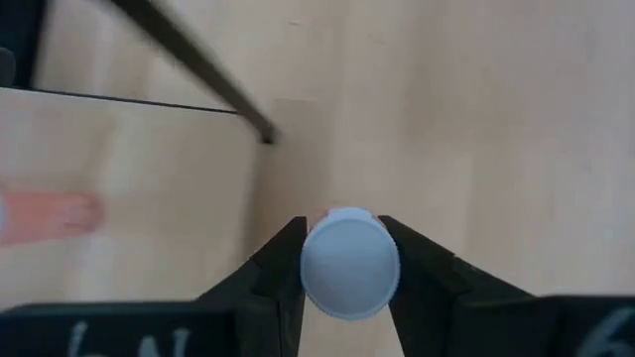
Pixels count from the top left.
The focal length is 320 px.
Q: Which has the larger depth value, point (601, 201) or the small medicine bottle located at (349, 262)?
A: point (601, 201)
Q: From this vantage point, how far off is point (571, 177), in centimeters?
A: 20.2
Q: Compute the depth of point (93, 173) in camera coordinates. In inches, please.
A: 7.4
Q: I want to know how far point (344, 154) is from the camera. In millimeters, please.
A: 219
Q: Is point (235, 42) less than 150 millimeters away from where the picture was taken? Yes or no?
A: no
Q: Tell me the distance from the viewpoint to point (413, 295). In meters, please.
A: 0.078
